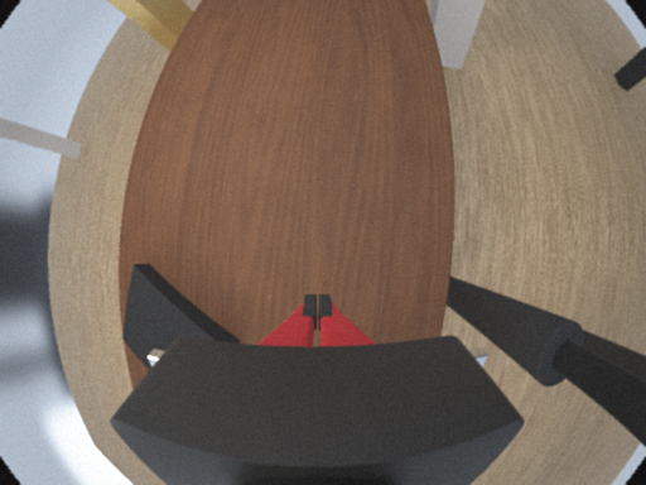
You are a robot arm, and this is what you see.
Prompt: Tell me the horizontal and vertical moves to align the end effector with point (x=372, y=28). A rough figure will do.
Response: Slide 8 cm right and 32 cm up.

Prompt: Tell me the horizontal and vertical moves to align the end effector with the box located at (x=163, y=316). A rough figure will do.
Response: Slide 21 cm left and 9 cm down.

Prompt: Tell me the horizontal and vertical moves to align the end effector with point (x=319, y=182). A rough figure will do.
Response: Slide 0 cm right and 7 cm up.

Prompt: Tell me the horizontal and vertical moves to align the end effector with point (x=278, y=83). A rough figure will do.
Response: Slide 6 cm left and 22 cm up.

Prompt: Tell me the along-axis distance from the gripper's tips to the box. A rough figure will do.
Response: 11 cm from the fingertips.

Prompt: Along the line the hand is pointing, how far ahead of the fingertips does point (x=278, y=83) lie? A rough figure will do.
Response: Roughly 19 cm ahead of the tips.

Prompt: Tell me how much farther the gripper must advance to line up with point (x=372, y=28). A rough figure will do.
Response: 18 cm or so.

